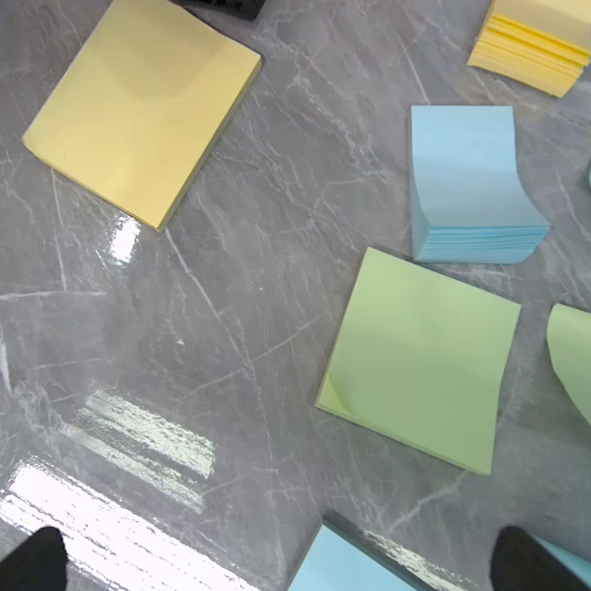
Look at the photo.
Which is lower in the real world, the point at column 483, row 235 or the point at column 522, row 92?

The point at column 522, row 92

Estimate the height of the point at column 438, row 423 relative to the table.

0.018 metres

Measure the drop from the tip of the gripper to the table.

0.117 metres

